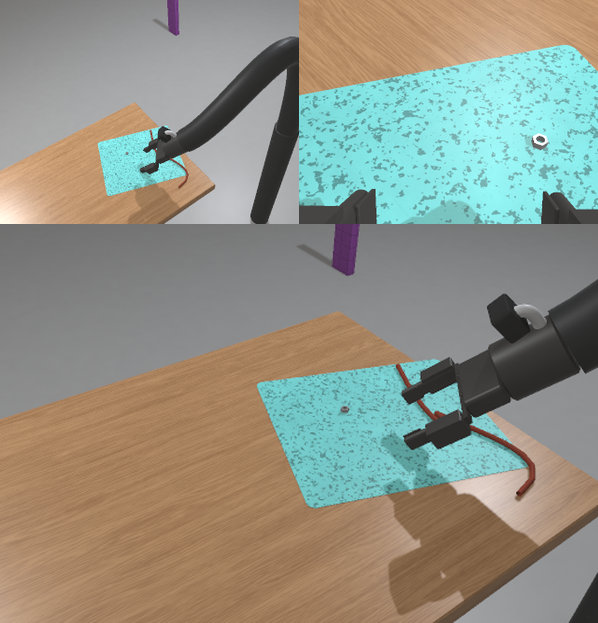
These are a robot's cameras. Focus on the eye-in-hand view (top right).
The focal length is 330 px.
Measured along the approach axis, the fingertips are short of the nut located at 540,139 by 3.2 inches.
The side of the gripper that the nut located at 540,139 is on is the right.
